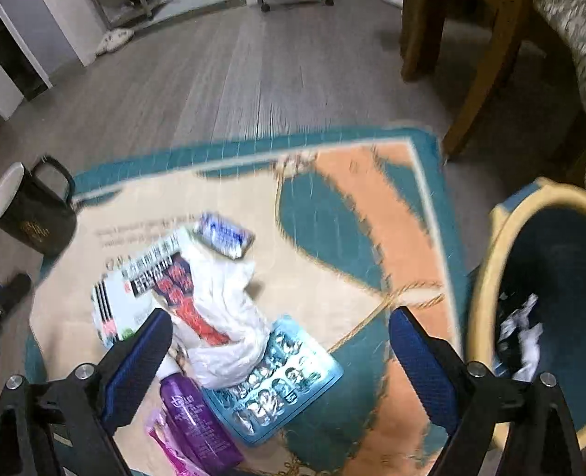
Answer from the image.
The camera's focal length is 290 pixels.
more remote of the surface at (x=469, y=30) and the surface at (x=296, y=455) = surface at (x=469, y=30)
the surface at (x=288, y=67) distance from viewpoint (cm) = 76.0
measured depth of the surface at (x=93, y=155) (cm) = 73.3
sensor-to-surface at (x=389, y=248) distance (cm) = 23.7
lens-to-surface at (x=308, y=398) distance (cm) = 19.0
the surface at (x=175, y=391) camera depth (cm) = 18.5
